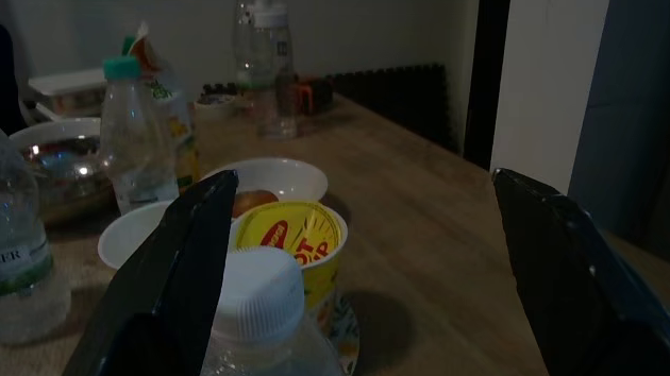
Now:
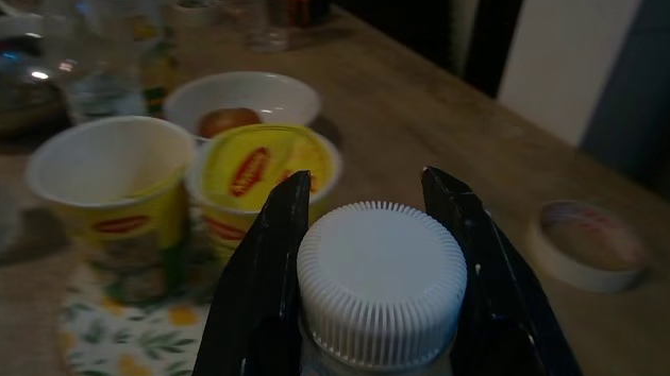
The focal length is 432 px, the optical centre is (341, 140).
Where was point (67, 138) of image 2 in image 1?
[123, 221]
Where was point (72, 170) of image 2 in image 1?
[127, 247]
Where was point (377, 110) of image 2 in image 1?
[379, 186]
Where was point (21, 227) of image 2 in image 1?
[71, 305]
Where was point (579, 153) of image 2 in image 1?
hidden
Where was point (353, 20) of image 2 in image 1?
[354, 106]
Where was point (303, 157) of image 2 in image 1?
[317, 228]
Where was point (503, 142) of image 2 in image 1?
[495, 208]
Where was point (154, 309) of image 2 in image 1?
hidden
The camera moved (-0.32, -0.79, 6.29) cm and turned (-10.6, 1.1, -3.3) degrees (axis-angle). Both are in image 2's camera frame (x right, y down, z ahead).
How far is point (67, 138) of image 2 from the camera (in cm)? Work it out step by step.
Match in image 1: (123, 221)
Lens distortion: small
With the camera's turn undone = (123, 221) rotated by (10.6, -1.1, 3.3) degrees = (114, 128)
Disparity in x = 114 - 67 = 47 px
Pixels from centre = 114 - 341 = -227 px
Depth = (focal length * move right - pixels from centre * move ahead) / disparity = (432 * (-0.32) - (-227) * 6.29) / 47 = (-138.24 - (-1427.83)) / 47 = 1289.59 / 47 = 27.4 cm
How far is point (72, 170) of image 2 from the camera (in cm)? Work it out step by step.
Match in image 1: (127, 247)
Lens distortion: small
With the camera's turn undone = (127, 247) rotated by (10.6, -1.1, 3.3) degrees = (119, 153)
Disparity in x = 119 - 72 = 47 px
Pixels from centre = 119 - 341 = -222 px
Depth = (focal length * move right - pixels from centre * move ahead) / disparity = (432 * (-0.32) - (-222) * 6.29) / 47 = (-138.24 - (-1396.38)) / 47 = 1258.14 / 47 = 26.8 cm
